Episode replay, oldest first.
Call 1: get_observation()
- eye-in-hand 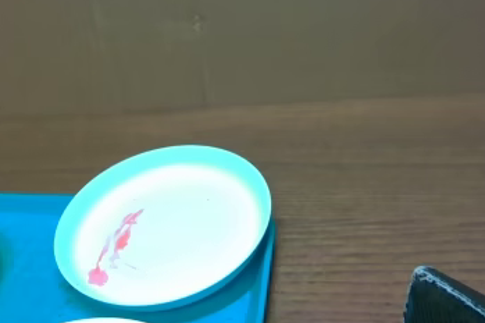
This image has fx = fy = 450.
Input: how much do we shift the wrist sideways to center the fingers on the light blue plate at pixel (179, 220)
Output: Left 0.9 cm
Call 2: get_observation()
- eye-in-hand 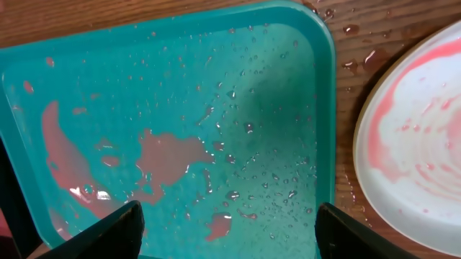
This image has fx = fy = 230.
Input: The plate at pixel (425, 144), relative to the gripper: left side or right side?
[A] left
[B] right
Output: [B]
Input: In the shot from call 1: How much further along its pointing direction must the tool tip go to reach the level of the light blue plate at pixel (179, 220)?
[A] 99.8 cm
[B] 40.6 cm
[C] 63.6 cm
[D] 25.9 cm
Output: [D]
